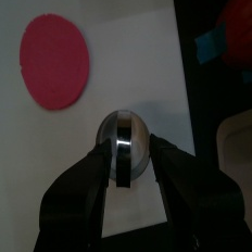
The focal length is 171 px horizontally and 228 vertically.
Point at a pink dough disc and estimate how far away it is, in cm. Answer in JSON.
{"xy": [56, 61], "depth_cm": 18.8}
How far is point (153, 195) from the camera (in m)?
0.199
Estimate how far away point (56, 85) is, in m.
0.189
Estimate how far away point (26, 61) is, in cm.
19.0
